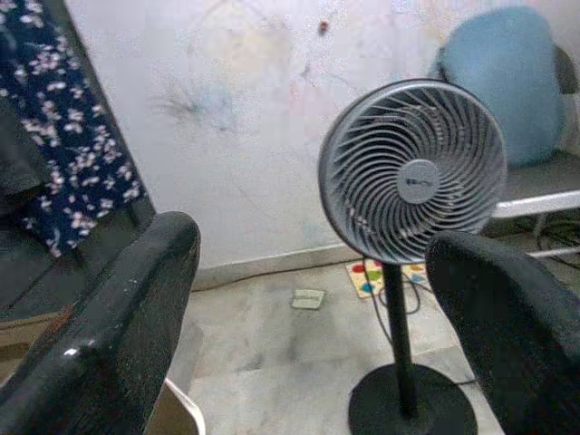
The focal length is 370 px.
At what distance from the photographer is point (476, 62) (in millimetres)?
1045

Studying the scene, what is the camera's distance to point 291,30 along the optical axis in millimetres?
1120

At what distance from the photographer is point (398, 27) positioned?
44.29 inches

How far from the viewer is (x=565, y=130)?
3.609ft

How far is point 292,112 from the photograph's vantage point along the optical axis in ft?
4.03

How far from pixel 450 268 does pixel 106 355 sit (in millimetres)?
77

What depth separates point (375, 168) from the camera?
504mm

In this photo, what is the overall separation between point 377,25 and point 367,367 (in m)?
1.01

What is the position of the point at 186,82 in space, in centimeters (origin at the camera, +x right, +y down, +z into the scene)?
(-33.8, -43.0, 118.2)

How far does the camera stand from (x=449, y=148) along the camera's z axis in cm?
51.0

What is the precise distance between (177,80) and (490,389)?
1.27 metres

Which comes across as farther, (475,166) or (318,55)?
(318,55)

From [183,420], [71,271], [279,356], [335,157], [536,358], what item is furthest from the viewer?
[279,356]

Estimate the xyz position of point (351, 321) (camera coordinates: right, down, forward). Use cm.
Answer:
(19.0, 33.3, 117.5)

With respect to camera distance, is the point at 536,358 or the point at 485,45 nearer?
the point at 536,358

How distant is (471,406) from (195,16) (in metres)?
1.28

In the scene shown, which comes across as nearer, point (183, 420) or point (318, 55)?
point (183, 420)

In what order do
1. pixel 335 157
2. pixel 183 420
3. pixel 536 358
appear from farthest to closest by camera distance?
pixel 335 157
pixel 183 420
pixel 536 358

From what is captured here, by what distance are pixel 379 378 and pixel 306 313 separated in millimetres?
353

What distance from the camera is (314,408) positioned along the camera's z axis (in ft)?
3.10

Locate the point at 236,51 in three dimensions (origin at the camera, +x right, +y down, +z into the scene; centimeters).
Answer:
(-17.2, -51.5, 114.3)

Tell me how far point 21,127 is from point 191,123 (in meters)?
0.56

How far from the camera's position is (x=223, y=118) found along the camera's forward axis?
123.2 cm
